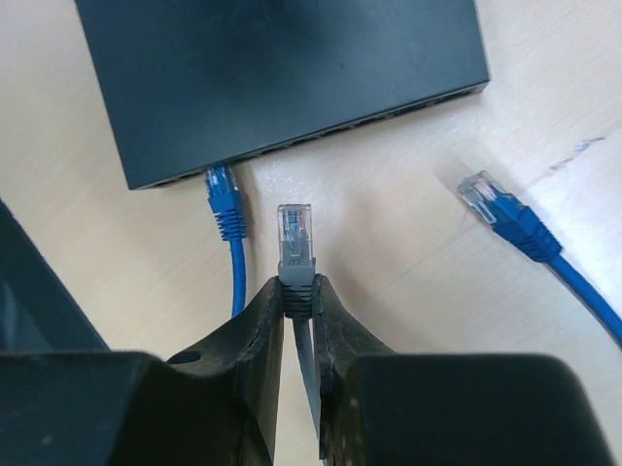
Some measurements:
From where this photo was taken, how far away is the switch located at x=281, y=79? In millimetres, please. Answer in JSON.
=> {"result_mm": 156}
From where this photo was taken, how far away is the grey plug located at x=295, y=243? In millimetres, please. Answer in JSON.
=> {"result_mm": 140}
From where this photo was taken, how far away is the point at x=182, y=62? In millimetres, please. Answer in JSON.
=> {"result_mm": 169}
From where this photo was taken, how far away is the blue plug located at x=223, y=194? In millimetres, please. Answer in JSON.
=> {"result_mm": 181}
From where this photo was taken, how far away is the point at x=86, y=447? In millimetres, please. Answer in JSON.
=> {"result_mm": 30}
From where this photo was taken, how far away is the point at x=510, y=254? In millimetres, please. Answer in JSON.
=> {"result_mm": 162}
